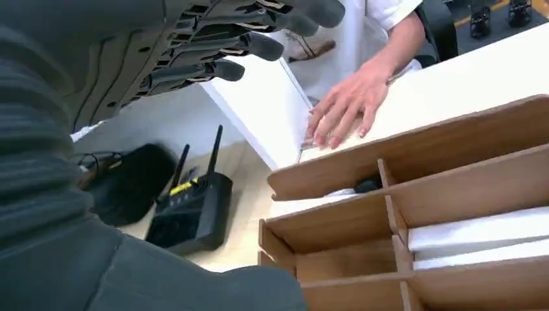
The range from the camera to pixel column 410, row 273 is 15.0 cm.
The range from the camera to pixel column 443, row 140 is 16.4 cm.
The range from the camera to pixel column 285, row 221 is 21.3 cm.
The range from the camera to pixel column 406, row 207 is 17.4 cm.
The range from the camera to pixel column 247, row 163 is 56.5 cm.
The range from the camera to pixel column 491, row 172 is 14.6 cm.
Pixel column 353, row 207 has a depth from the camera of 18.6 cm.
